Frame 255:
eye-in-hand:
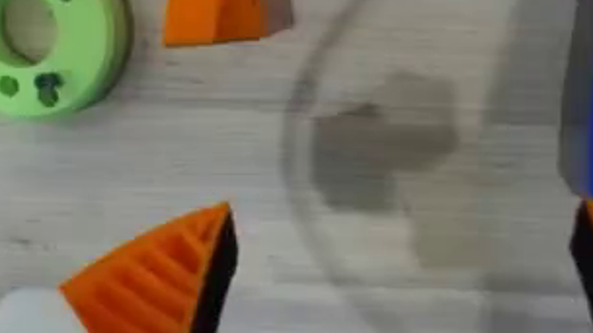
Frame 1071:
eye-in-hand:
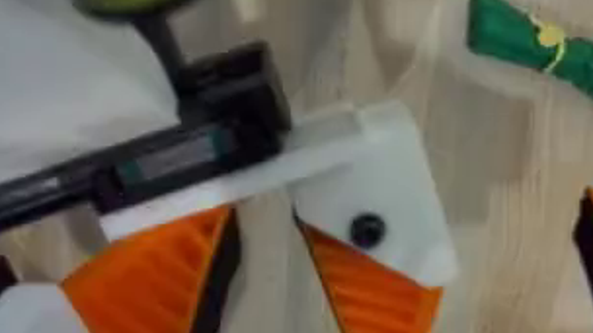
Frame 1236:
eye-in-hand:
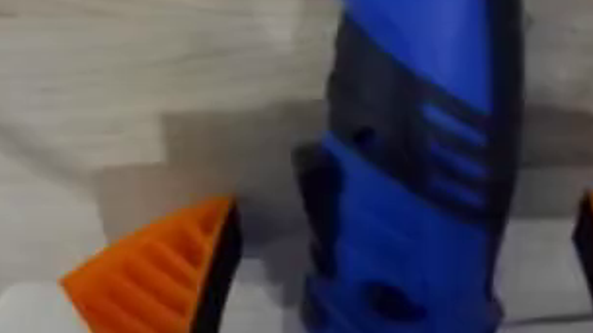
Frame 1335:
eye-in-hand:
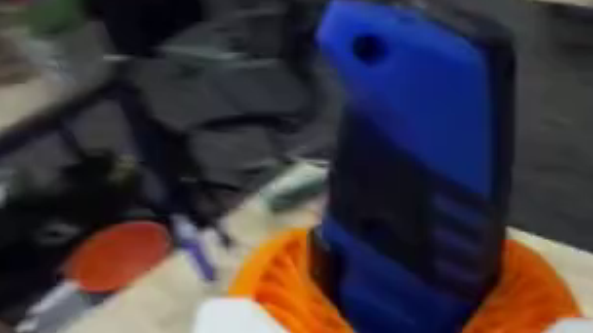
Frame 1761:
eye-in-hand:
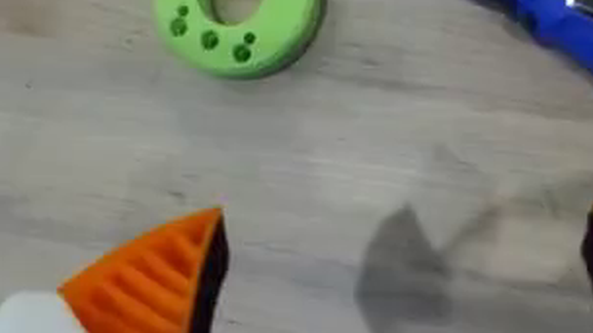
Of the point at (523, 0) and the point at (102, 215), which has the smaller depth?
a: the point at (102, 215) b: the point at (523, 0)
b

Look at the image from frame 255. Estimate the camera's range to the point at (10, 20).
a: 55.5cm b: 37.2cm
b

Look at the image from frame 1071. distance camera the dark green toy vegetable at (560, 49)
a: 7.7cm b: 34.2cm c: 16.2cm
b

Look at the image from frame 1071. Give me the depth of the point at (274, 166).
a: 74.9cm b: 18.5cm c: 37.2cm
b

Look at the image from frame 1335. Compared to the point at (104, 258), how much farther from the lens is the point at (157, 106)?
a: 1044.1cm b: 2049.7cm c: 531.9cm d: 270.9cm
d

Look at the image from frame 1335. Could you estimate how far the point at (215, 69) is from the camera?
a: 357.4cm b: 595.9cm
a

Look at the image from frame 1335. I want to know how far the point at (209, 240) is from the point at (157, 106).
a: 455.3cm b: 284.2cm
b

